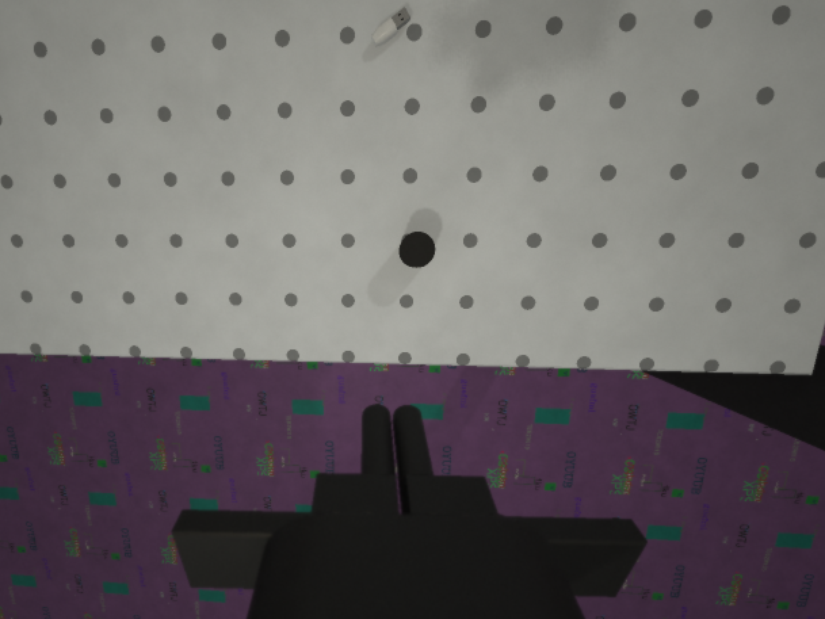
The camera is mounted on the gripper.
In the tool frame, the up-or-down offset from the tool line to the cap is 1 centimetre up.
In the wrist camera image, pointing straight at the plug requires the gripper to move up.
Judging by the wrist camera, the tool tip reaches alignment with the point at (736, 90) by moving up.
